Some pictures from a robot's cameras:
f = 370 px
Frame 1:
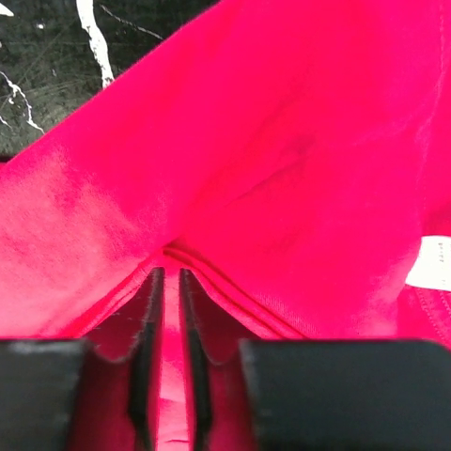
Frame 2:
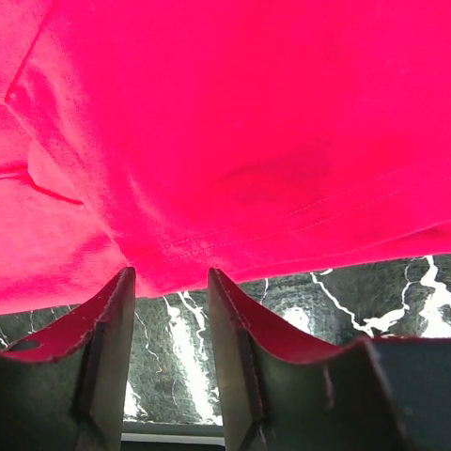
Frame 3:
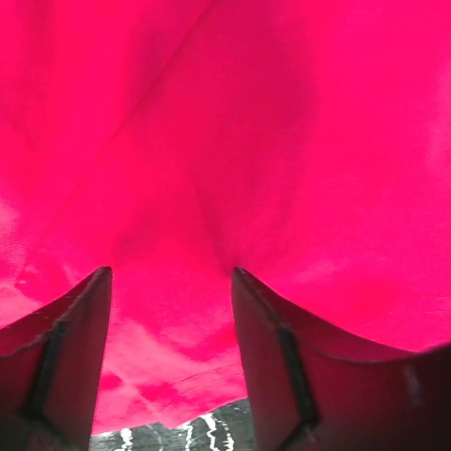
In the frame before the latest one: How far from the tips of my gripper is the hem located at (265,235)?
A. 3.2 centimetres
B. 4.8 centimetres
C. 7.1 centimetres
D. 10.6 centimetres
B.
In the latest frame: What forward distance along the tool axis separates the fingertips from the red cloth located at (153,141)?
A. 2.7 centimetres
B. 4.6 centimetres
A.
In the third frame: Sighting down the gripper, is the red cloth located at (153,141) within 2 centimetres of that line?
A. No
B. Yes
A.
